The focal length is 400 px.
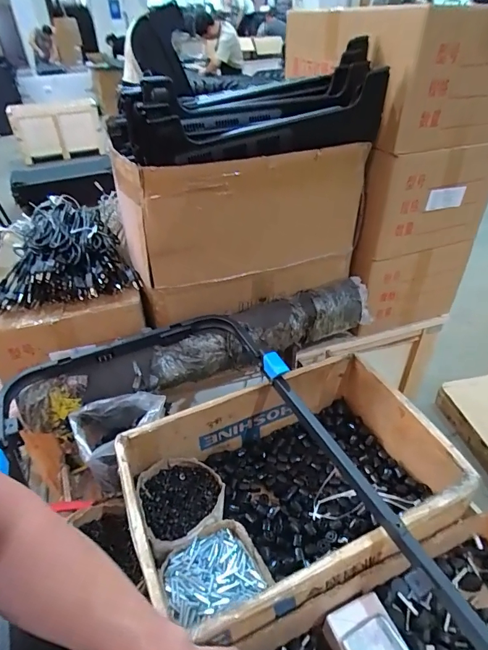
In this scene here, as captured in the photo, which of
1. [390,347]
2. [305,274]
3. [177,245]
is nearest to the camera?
[177,245]

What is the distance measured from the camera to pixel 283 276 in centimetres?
100.5

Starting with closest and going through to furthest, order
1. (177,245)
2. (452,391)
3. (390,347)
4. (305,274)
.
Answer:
(177,245) → (305,274) → (390,347) → (452,391)

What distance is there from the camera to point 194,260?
892 millimetres

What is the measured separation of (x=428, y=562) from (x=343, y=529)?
0.233m

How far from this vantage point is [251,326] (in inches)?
36.64

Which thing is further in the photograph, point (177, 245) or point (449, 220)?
point (449, 220)

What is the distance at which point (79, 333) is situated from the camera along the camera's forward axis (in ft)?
2.961

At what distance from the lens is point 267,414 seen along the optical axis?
2.821ft

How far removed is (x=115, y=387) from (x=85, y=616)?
495 mm

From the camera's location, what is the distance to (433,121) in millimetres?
851

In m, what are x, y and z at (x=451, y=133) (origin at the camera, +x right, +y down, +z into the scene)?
(0.469, -0.434, 0.923)

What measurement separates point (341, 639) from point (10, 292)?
895 mm

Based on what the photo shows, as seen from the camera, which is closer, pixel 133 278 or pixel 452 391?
pixel 133 278

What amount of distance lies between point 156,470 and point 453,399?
1418mm

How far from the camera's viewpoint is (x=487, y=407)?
1.648m

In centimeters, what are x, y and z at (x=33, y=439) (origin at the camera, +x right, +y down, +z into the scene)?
(-56.6, 30.8, 108.2)

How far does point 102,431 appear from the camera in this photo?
88.9 cm

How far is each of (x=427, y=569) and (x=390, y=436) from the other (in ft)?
1.109

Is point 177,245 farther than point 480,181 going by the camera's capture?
No

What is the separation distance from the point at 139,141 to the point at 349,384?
649mm

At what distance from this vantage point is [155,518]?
0.702m

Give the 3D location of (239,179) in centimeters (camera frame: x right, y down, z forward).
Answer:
(-0.8, -28.5, 80.2)
